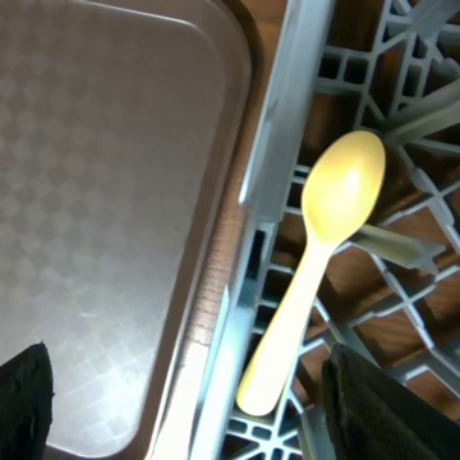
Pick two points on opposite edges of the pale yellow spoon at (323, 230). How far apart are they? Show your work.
True span: about 15.4 cm
Edges: (246, 411), (366, 132)
Span in the image = sqrt((366 - 246)^2 + (411 - 132)^2) = 304 px
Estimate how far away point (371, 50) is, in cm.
21.1
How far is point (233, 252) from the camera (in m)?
0.24
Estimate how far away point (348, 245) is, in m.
0.21
